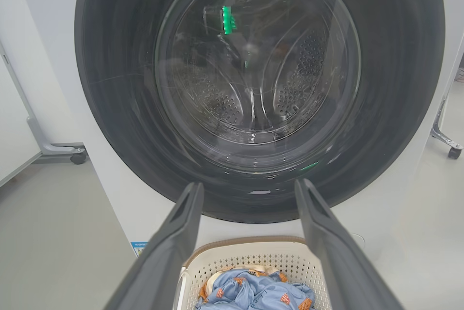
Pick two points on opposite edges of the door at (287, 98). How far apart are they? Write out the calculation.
Actual size ~ 48.5 cm
Opposite edges: (86, 98), (432, 98)
Size in pixels = 432 - 86 = 346 px
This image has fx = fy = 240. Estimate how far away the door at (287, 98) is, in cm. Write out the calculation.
Distance = focal length * actual size / size in pixels = 240 * 48.5 / 346 = 33.6 cm
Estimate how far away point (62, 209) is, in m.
0.864
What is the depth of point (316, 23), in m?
0.331
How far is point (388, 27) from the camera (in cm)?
29.2
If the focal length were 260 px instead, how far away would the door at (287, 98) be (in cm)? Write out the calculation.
Distance = focal length * actual size / size in pixels = 260 * 48.5 / 346 = 36.4 cm
